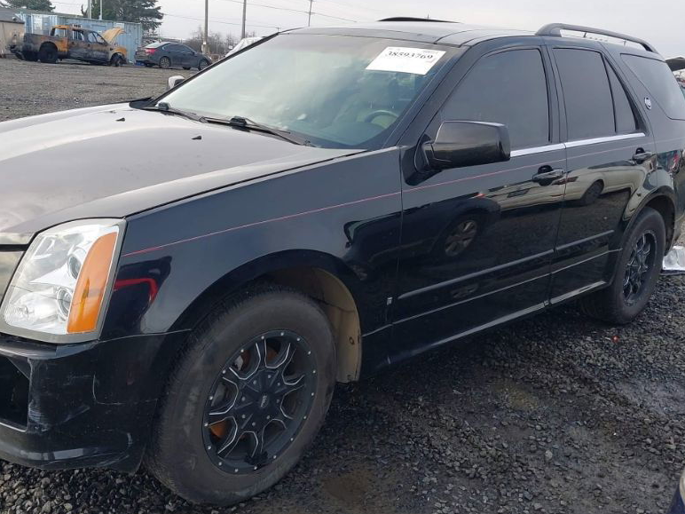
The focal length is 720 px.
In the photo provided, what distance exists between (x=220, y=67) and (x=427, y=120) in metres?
1.54

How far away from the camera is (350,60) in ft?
11.5

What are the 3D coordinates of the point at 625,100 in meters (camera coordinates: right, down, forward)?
(1.76, -0.97, 4.51)

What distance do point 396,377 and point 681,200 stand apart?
270cm

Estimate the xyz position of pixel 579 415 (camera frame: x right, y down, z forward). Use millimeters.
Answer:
(1167, 776, 3598)

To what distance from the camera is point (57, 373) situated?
2068 mm

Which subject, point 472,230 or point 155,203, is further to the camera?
point 472,230

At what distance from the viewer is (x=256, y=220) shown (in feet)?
8.00

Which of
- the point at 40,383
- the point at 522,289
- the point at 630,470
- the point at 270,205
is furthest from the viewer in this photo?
the point at 522,289

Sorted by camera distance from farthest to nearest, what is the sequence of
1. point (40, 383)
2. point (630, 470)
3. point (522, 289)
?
1. point (522, 289)
2. point (630, 470)
3. point (40, 383)

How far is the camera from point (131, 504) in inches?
102

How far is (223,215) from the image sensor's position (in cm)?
237

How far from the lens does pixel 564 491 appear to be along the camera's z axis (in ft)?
9.68

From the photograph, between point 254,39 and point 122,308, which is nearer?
point 122,308

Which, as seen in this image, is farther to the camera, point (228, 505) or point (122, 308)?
point (228, 505)

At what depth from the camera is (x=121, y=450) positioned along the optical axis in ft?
7.41

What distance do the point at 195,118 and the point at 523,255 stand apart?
1.76 metres

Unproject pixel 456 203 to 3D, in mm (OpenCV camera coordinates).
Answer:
(494, -231, 3147)

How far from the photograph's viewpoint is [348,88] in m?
3.34

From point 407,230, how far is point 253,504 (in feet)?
3.97

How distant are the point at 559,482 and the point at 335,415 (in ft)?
3.31

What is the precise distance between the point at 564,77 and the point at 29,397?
3.20 meters

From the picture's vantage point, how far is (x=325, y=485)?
2.83 m
